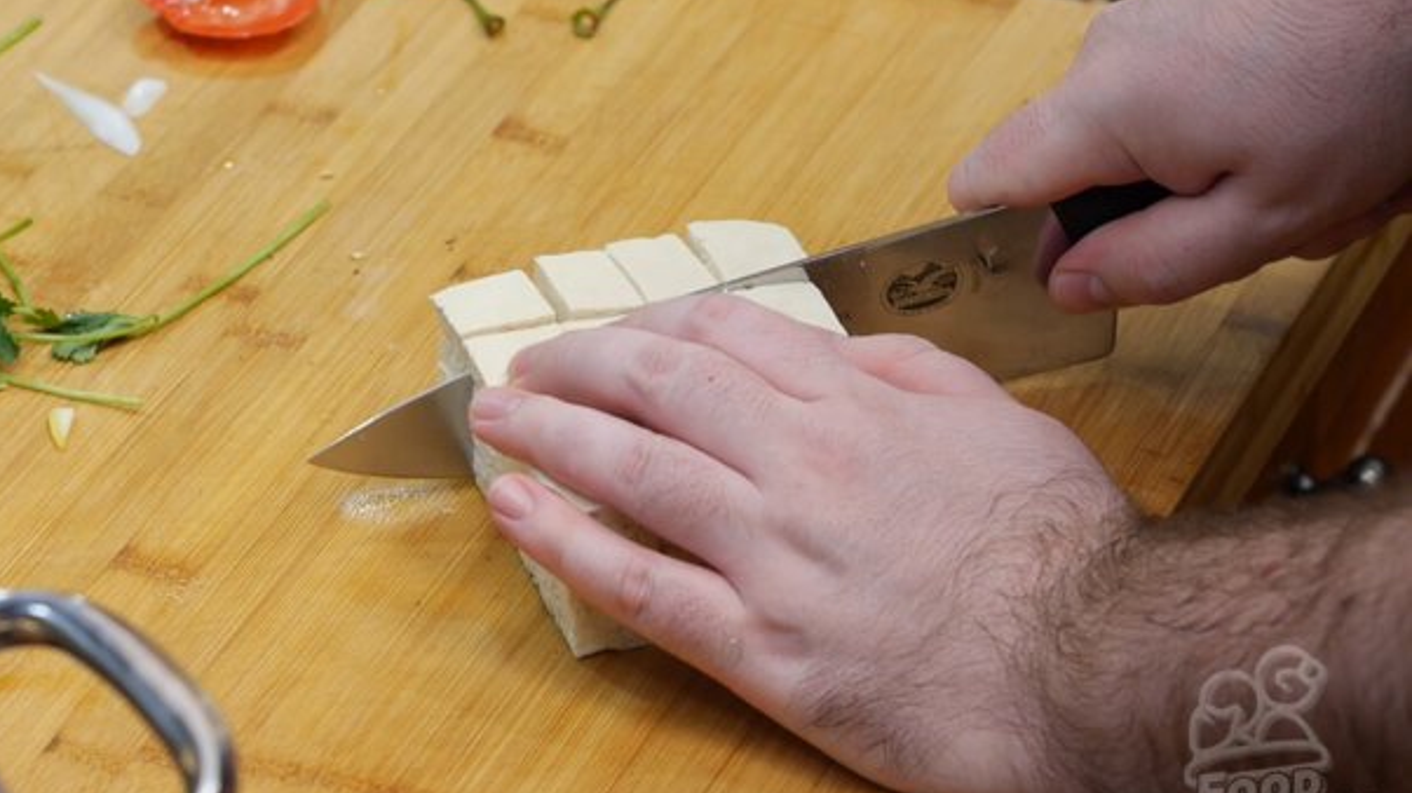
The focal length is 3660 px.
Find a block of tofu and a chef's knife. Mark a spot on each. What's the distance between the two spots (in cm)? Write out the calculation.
Block of tofu: pixel (596, 306), depth ~ 97.8 cm
Chef's knife: pixel (869, 296), depth ~ 99.0 cm
Difference in the image plane ~ 7.4 cm
Depth difference = 99.0 - 97.8 = 1.2 cm
Straight-line distance = sqrt(difference in the image plane**2 + depth difference**2) = sqrt(7.4**2 + 1.2**2) = 7.5 cm
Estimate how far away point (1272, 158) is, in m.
0.95
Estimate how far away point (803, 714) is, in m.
0.89
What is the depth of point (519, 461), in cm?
94.2
